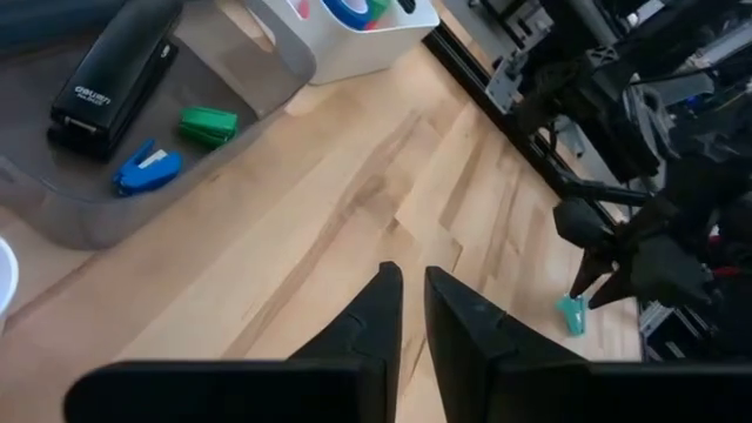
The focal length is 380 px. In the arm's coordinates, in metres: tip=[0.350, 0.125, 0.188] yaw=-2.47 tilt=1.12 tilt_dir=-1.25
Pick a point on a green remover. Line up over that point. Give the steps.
Green remover: pixel (208, 122)
Going straight down, the gripper lands at: (217, 402)
Offset right in the image ~ -0.066 m
Offset up in the image ~ 0.181 m
Image right, in the arm's axes = (cos(yaw), sin(yaw)) = (cos(-2.47), sin(-2.47)) = (-0.783, -0.622)
Image up, in the arm's axes = (-sin(yaw), cos(yaw)) = (0.622, -0.783)
Move = offset right * image right + offset up * image up = -0.066 * (-0.783, -0.622) + 0.181 * (0.622, -0.783) = (0.164, -0.101) m
Target = tip + move = (0.350, 0.125) + (0.164, -0.101) = (0.514, 0.024) m
Length of the move = sqrt(0.164**2 + (-0.101)**2) = 0.193 m
Lined up before moving (within 0.02 m)? 0.193 >= 0.02, so no
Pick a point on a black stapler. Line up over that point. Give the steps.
Black stapler: pixel (112, 82)
Going straight down, the gripper lands at: (217, 402)
Offset right in the image ~ -0.124 m
Offset up in the image ~ 0.160 m
Image right, in the arm's axes = (cos(yaw), sin(yaw)) = (cos(-2.47), sin(-2.47)) = (-0.783, -0.622)
Image up, in the arm's axes = (-sin(yaw), cos(yaw)) = (0.622, -0.783)
Move = offset right * image right + offset up * image up = -0.124 * (-0.783, -0.622) + 0.160 * (0.622, -0.783) = (0.197, -0.048) m
Target = tip + move = (0.350, 0.125) + (0.197, -0.048) = (0.547, 0.077) m
Length of the move = sqrt(0.197**2 + (-0.048)**2) = 0.203 m
Lined up before moving (within 0.02 m)? 0.203 >= 0.02, so no
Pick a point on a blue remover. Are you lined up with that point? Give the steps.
Blue remover: pixel (147, 170)
Going straight down, the gripper lands at: (217, 402)
Offset right in the image ~ -0.088 m
Offset up in the image ~ 0.126 m
Image right, in the arm's axes = (cos(yaw), sin(yaw)) = (cos(-2.47), sin(-2.47)) = (-0.783, -0.622)
Image up, in the arm's axes = (-sin(yaw), cos(yaw)) = (0.622, -0.783)
Move = offset right * image right + offset up * image up = -0.088 * (-0.783, -0.622) + 0.126 * (0.622, -0.783) = (0.147, -0.044) m
Target = tip + move = (0.350, 0.125) + (0.147, -0.044) = (0.497, 0.081) m
Length of the move = sqrt(0.147**2 + (-0.044)**2) = 0.153 m
Lined up (within 0.02 m)? 0.153 >= 0.02, so no
